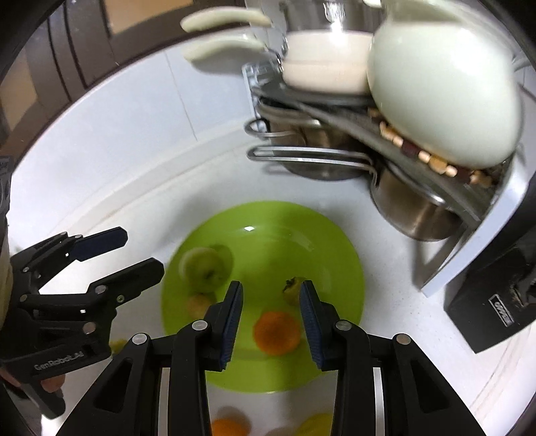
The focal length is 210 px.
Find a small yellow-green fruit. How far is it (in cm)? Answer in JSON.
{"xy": [292, 288], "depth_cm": 18.4}
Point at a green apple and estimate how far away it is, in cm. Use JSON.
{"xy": [204, 270], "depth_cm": 19.1}
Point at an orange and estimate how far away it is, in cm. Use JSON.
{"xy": [276, 333], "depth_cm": 15.1}
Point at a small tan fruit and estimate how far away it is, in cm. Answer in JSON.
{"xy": [198, 303], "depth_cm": 18.7}
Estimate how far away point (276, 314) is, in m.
0.161
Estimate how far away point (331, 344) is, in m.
0.070
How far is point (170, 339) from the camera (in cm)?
6.9
